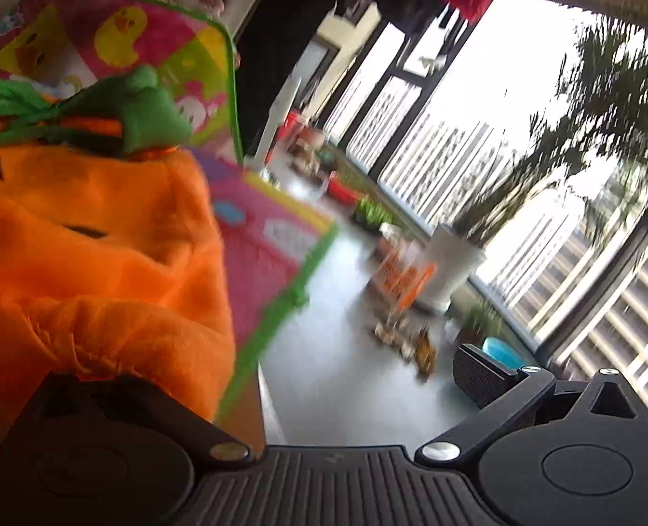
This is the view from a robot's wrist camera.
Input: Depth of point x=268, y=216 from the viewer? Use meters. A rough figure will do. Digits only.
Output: 0.4
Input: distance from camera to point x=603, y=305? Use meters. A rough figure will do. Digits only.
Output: 1.4
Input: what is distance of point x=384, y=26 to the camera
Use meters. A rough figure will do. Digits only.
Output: 3.1
